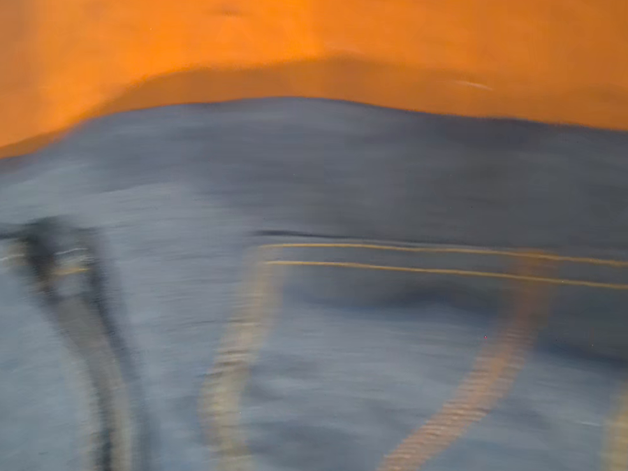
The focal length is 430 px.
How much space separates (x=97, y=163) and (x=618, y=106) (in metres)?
0.21

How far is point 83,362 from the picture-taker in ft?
0.70

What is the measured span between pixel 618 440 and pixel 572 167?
0.272ft

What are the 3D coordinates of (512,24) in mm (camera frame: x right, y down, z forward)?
(66, -65, 148)

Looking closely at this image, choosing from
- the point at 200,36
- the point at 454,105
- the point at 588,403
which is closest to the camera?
the point at 588,403

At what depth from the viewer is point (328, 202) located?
0.557 feet

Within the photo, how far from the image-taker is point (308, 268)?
17.0 cm

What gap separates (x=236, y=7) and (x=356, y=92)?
0.07 metres

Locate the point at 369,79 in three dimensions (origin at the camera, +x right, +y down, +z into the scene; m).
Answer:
(0.021, -0.054, 0.167)

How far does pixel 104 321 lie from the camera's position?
0.20m

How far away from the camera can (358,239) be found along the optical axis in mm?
164

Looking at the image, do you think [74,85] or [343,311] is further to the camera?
[74,85]

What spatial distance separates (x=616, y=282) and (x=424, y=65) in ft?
0.31

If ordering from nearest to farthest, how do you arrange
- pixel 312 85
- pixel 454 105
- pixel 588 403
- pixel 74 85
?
pixel 588 403 → pixel 454 105 → pixel 312 85 → pixel 74 85

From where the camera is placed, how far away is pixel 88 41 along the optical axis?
224 millimetres

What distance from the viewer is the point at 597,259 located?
135 millimetres

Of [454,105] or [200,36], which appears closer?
[454,105]

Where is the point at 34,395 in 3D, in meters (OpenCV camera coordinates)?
(-0.152, 0.082, 0.230)

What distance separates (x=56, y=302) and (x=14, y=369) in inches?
2.22

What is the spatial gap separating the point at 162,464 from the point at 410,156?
165 mm

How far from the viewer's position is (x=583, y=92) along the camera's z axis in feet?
0.46

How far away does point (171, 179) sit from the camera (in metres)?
0.19

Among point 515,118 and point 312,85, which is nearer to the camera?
point 515,118
